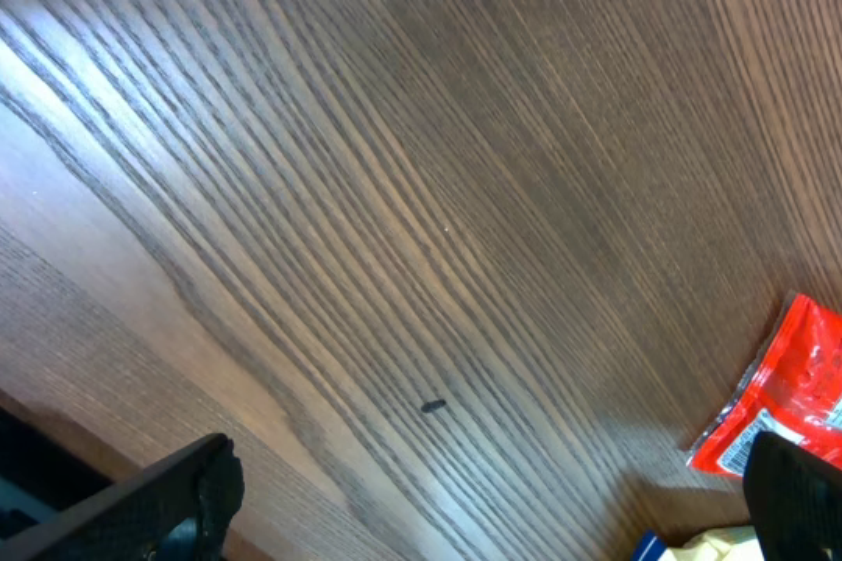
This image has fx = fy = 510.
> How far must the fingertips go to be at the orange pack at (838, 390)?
9 inches
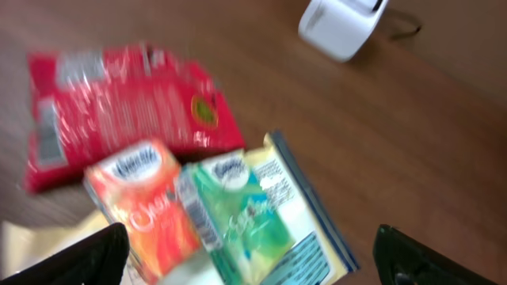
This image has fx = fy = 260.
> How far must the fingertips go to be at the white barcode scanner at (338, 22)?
13 inches
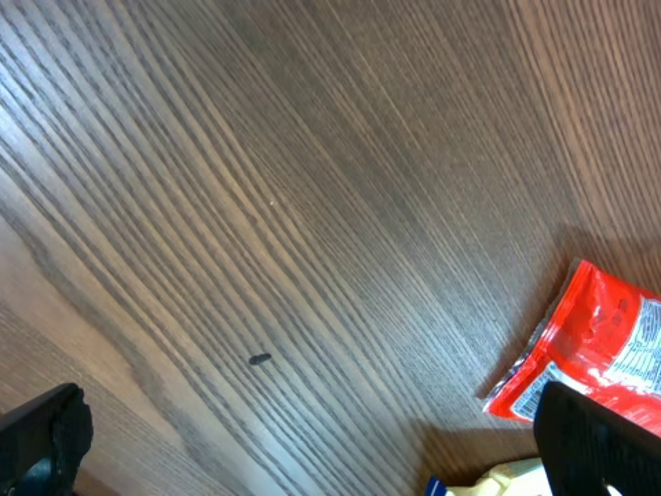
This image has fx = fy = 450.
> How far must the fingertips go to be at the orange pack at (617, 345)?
9 inches
